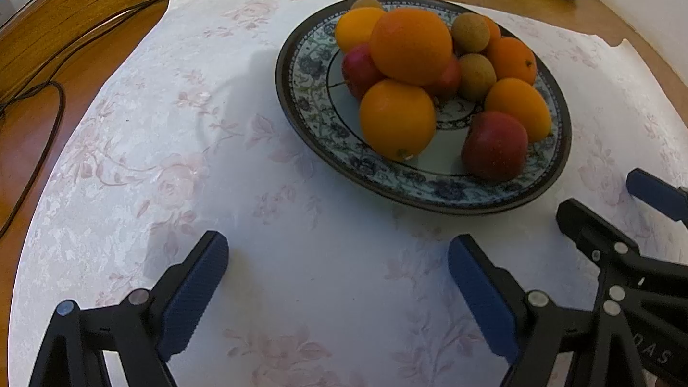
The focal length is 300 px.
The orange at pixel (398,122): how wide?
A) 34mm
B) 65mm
A) 34mm
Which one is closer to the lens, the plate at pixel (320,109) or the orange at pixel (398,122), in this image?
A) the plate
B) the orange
B) the orange
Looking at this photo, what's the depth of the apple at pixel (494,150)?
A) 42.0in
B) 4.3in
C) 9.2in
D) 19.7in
B) 4.3in
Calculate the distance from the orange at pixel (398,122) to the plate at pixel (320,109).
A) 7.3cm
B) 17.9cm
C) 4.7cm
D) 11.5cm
C) 4.7cm
